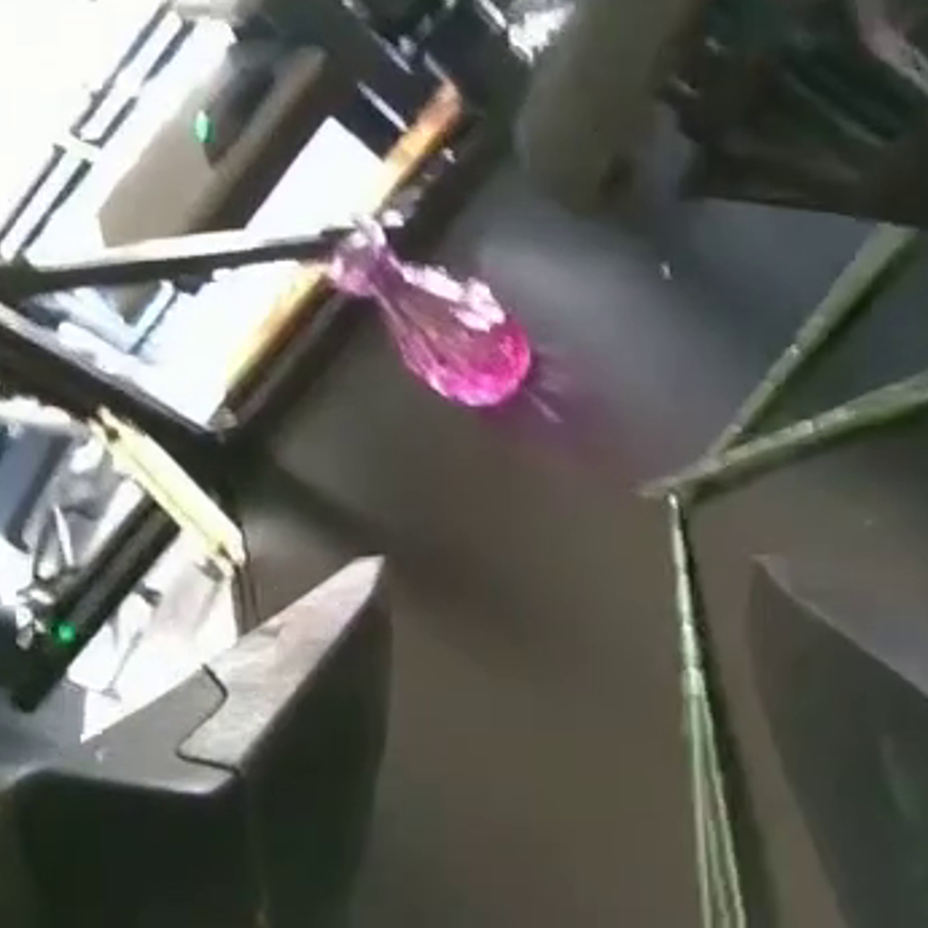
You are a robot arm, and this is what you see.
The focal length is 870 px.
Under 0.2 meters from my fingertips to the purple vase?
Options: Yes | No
No
